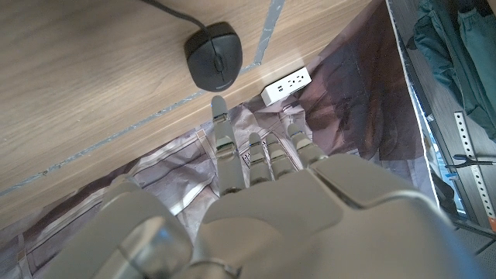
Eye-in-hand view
[request] If the white power strip seen at (293,81) rolls and bumps the black mouse seen at (212,47), does the black mouse seen at (212,47) get pushed left or right as the camera sees it?
[reply] left
[request] Would the white power strip seen at (293,81) need a longer hook than the black mouse seen at (212,47) to pull it in to the camera?
[reply] yes
[request] If a divider were set up midway between the white power strip seen at (293,81) and the black mouse seen at (212,47), which compartment would the white power strip seen at (293,81) end up in, from the camera's view: right or left?
[reply] right
[request] If both were the same real size, which would look bigger in the photo: the white power strip seen at (293,81) or the black mouse seen at (212,47)?
[reply] the black mouse
